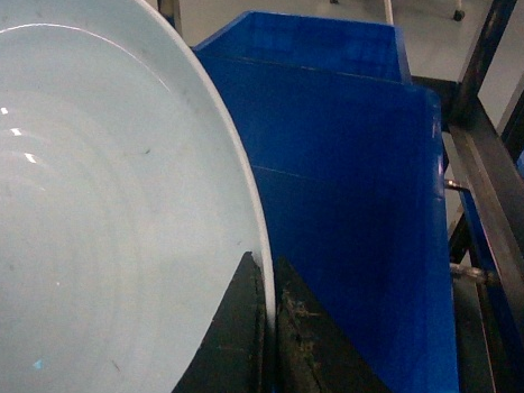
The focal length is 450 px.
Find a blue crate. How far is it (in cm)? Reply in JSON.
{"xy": [367, 49], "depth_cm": 96.5}
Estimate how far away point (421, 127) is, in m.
0.50
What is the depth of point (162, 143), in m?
0.11
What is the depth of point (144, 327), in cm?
11.4
